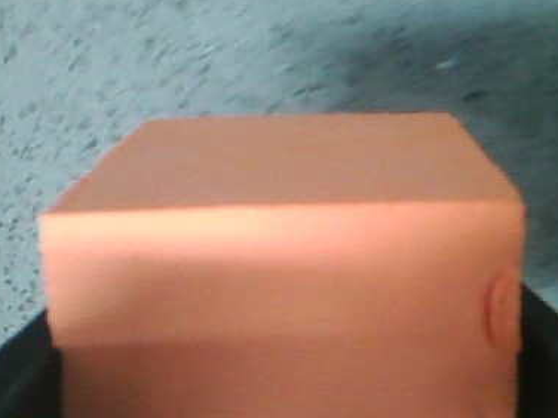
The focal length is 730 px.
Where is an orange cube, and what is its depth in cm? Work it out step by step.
Pixel: (282, 294)
Edge pixels: (49, 308), (518, 308)
Size in pixels = 518 - 49 = 469 px
Physical size ≈ 5.9 cm
Distance from the camera = focal length · physical size / size in pixels = 730 · 5.9 / 469 = 9.2 cm
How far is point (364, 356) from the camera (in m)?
0.092
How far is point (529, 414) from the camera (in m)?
0.094
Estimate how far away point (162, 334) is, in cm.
9.4
